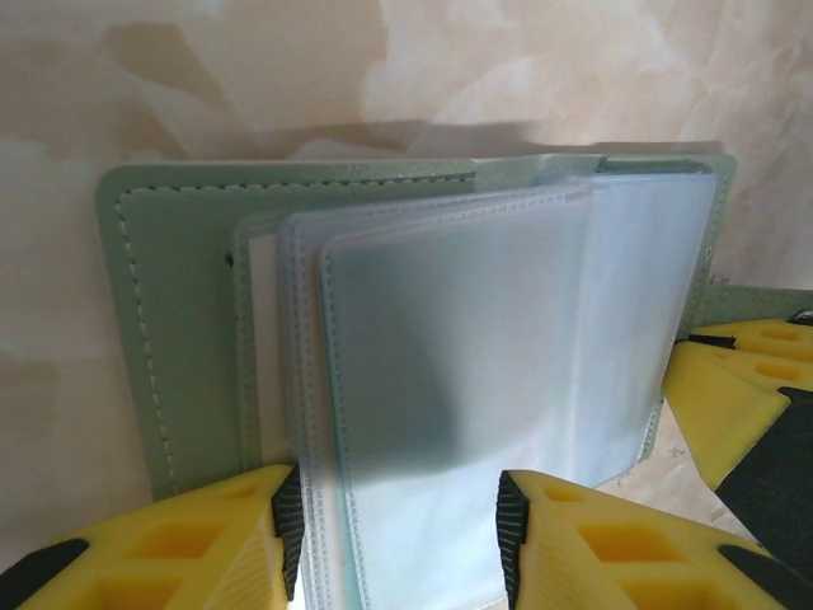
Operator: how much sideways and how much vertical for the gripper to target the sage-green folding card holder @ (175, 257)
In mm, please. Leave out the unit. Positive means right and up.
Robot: (-33, 47)
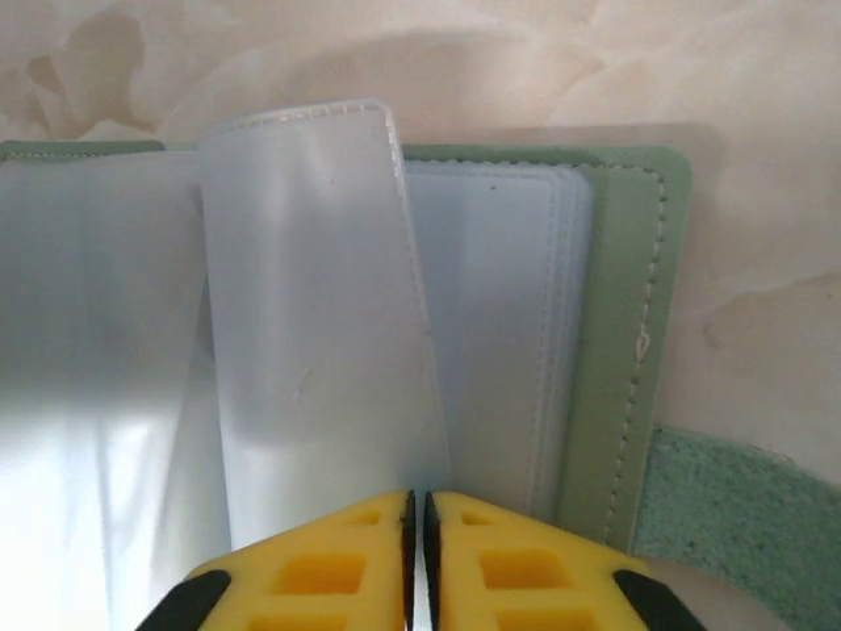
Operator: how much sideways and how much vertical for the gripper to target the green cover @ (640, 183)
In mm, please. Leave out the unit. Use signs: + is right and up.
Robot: (33, 57)
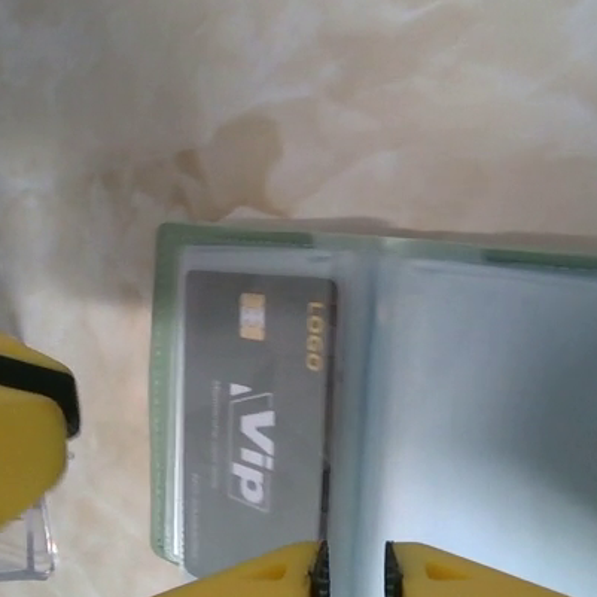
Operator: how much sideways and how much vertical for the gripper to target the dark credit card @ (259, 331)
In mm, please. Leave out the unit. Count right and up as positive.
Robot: (-23, 14)
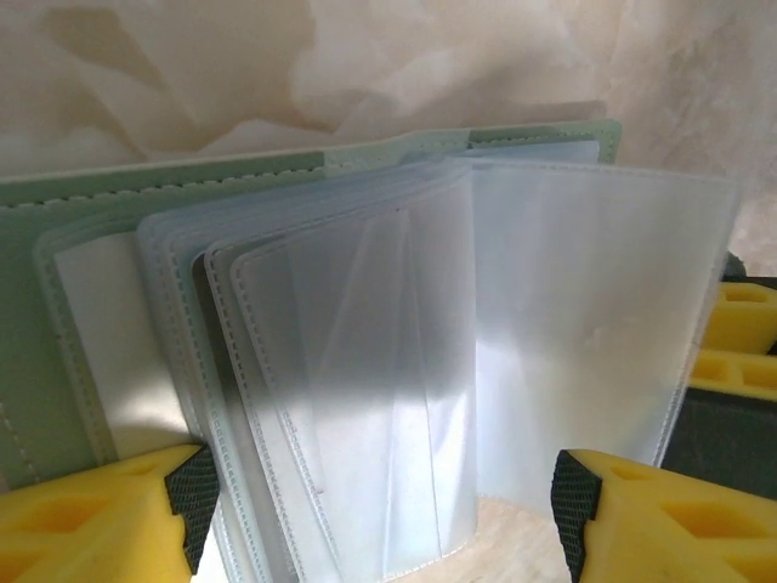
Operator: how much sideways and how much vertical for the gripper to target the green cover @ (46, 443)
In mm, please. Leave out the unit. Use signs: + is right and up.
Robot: (-57, 14)
